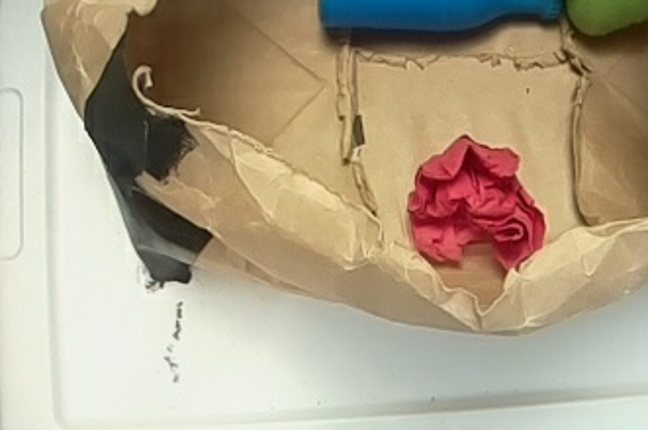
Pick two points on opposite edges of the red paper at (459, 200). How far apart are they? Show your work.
Actual span ~ 5.3 cm
Edges: (410, 196), (539, 208)
Apparent span = sqrt((539 - 410)**2 + (208 - 196)**2) = 130 px
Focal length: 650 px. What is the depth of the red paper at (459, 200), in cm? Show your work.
Distance from the camera = focal length * actual span / apparent span = 650 * 5.3 / 130 = 26.5 cm
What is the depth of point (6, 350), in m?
0.285
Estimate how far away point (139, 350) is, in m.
0.285
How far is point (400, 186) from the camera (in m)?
0.293
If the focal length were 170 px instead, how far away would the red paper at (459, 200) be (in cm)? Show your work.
Distance from the camera = focal length * actual span / apparent span = 170 * 5.3 / 130 = 6.9 cm
